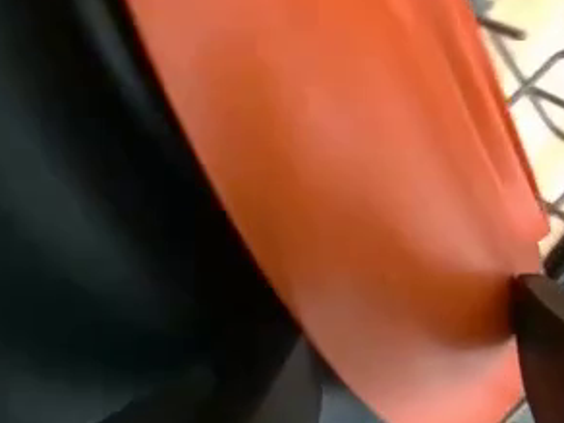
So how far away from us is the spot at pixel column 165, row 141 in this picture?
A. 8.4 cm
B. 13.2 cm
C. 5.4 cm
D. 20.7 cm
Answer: A.
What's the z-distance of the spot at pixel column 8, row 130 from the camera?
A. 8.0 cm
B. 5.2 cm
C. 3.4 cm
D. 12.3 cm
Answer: A.
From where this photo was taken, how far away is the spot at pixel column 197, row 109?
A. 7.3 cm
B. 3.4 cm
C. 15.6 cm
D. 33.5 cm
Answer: A.
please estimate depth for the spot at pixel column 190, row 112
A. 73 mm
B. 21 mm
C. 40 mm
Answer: A.
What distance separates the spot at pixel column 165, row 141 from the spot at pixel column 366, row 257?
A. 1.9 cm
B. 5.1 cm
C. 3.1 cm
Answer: C.
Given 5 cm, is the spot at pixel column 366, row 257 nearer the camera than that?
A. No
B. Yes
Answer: A.
